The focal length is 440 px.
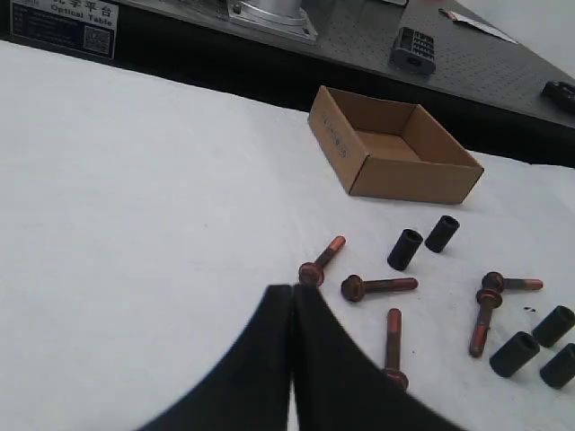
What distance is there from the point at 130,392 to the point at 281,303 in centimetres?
14.9

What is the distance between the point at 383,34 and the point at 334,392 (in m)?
0.804

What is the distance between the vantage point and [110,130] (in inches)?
15.42

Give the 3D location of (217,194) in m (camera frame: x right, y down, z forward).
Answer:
(-0.057, -0.002, 0.360)

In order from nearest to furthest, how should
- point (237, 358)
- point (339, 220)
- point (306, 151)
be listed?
point (237, 358), point (339, 220), point (306, 151)

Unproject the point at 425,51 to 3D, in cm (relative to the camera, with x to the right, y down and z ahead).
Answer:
(20.9, -22.1, 68.1)

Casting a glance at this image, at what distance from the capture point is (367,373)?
0.076 m

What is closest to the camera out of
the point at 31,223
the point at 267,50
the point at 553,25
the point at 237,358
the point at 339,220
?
the point at 237,358

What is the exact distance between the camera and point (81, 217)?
0.972ft

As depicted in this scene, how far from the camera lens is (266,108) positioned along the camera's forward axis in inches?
20.69

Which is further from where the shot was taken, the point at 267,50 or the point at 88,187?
the point at 267,50

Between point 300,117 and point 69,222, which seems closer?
point 69,222

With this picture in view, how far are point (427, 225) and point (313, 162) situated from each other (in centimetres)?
12.7

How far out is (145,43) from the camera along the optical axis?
0.547 metres

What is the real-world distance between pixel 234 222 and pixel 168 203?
5.1 centimetres

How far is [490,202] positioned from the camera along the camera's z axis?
49.6 cm

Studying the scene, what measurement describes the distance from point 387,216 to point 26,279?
0.947 ft

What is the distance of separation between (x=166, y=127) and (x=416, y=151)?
0.299 metres

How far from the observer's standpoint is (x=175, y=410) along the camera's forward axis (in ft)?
0.213

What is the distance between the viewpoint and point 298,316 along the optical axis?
98 mm

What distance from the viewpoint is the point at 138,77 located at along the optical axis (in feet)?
1.624

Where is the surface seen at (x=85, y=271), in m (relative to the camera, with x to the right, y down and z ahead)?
(-0.118, 0.044, 0.262)
